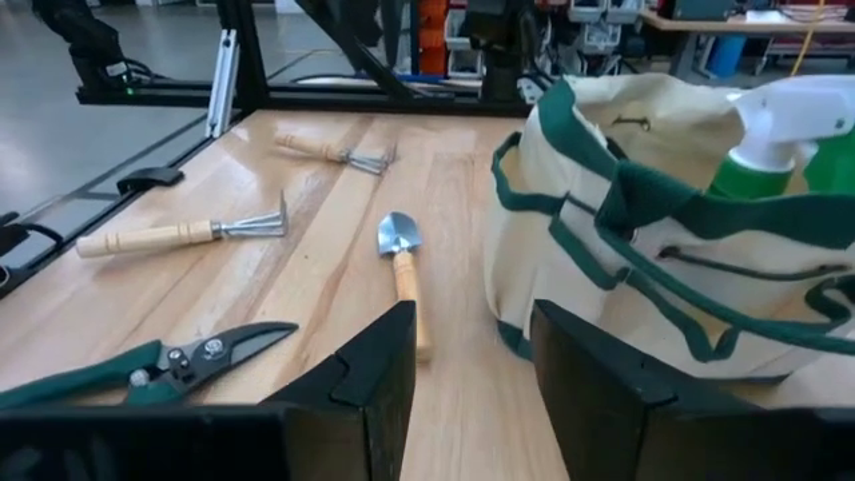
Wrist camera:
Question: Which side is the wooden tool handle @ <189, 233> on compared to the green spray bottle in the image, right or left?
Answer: left

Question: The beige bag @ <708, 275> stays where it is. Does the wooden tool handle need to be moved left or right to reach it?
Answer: right

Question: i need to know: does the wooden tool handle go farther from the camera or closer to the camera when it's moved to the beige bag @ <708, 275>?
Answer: closer

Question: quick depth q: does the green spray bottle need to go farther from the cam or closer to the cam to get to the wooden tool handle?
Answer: farther

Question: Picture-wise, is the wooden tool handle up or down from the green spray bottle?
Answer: down

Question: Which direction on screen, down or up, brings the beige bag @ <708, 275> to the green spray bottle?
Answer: up

